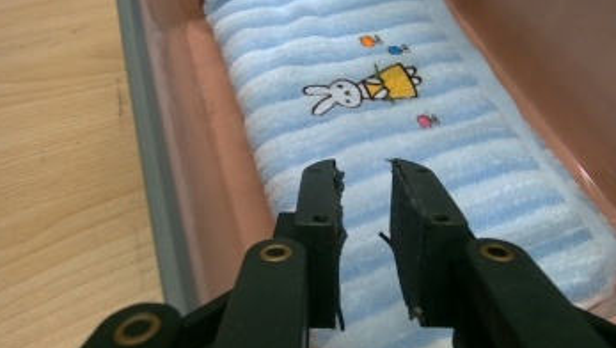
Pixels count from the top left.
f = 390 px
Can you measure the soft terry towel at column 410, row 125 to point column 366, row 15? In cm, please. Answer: roughly 7.9 cm
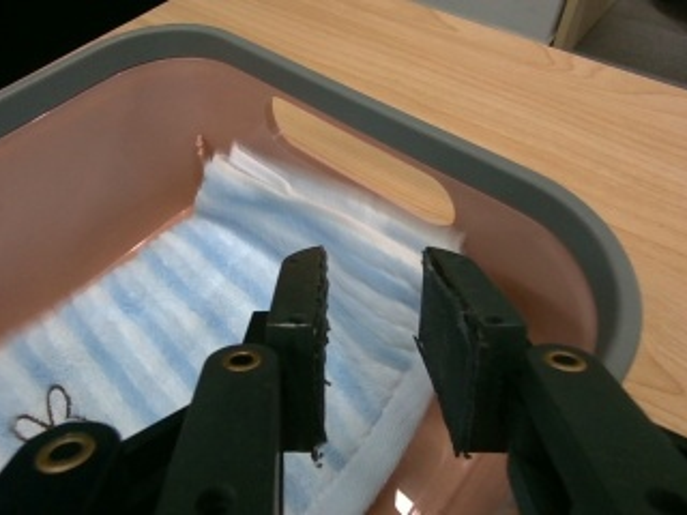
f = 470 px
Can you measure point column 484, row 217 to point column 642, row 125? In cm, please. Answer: roughly 19.0 cm
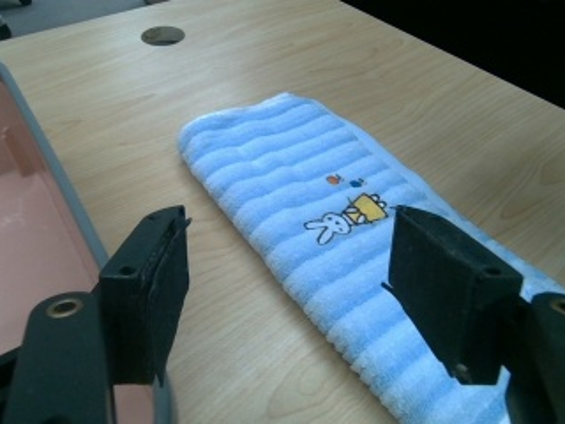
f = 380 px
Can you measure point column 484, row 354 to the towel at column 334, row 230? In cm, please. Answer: roughly 16.5 cm
